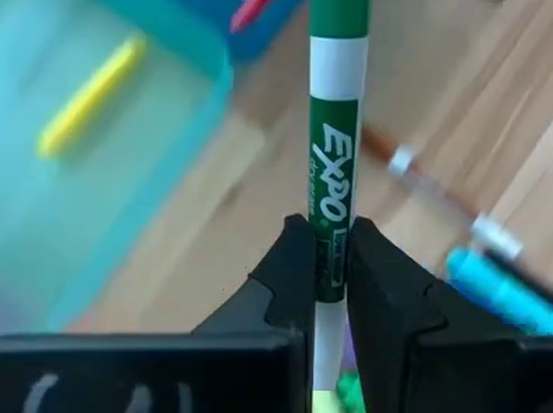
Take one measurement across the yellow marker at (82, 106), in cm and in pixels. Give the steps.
True size ≈ 9.0 cm
Endpoints: (38, 154), (144, 41)
Size in pixels = √((144 − 38)² + (154 − 41)²) = 155 px
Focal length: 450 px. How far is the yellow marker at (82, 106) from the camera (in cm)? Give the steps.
Depth = focal length × true size ÷ size in pixels = 450 × 9.0 ÷ 155 = 26.1 cm
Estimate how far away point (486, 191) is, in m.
0.259
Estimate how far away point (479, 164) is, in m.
0.260
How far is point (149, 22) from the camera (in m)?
0.254
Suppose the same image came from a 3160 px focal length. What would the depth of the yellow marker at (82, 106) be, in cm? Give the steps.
Depth = focal length × true size ÷ size in pixels = 3160 × 9.0 ÷ 155 = 183.5 cm
